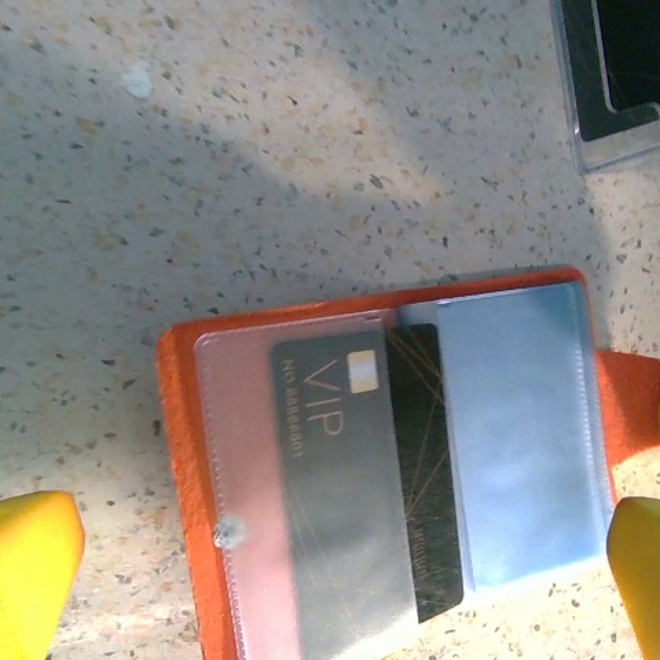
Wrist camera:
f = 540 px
What's the physical length of the black VIP credit card at (413, 344), in centimetres?

From one end to the other, the black VIP credit card at (413, 344) is roughly 8.6 cm.

Please report the distance between the lens and the black VIP credit card at (413, 344). [centimetres]

In camera coordinates, the black VIP credit card at (413, 344) has a depth of 15.6 cm.

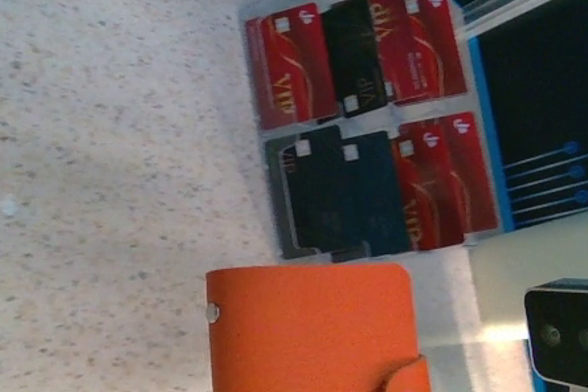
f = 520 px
Please report the distance between the lens and the black VIP credit card at (347, 23). [centimetres]

In camera coordinates, the black VIP credit card at (347, 23) has a depth of 37.3 cm.

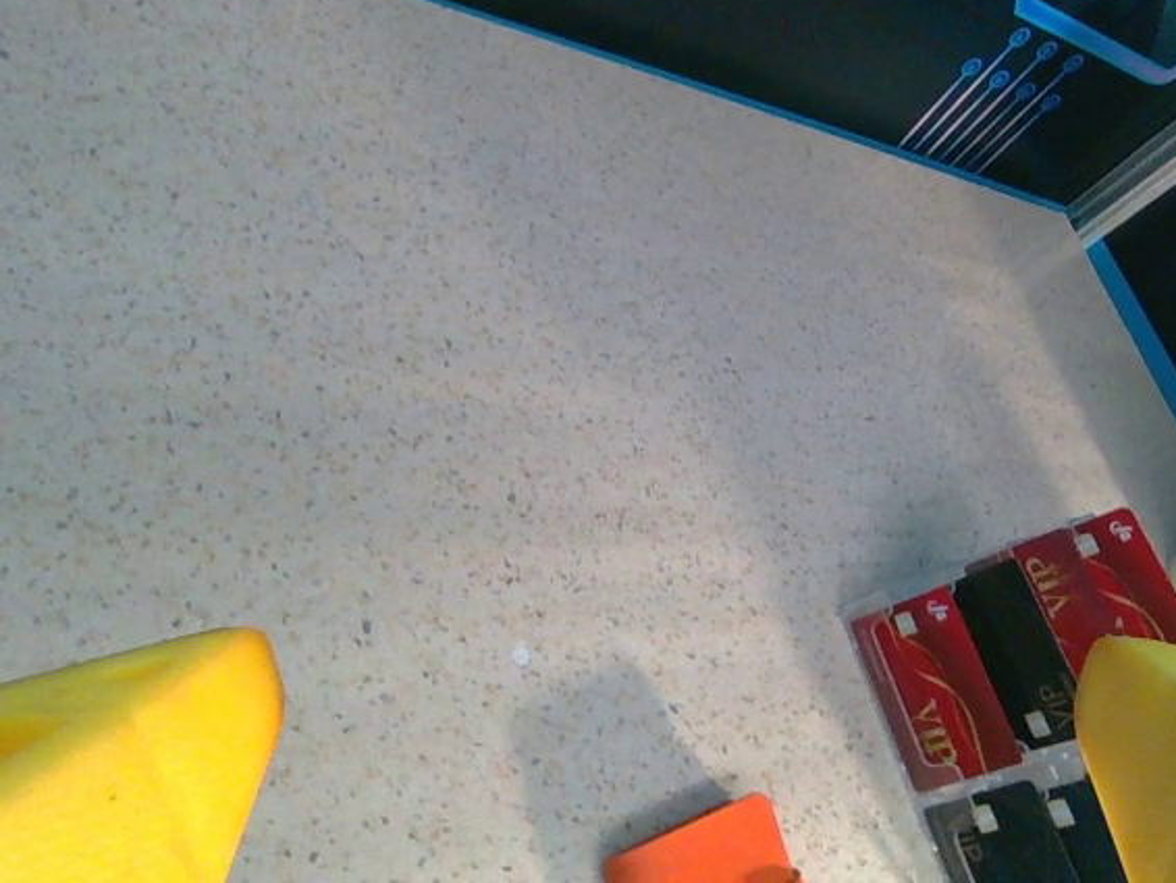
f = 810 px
Please report the distance between the lens and the black VIP credit card at (1031, 676). [centimetres]

In camera coordinates, the black VIP credit card at (1031, 676) has a depth of 38.7 cm.

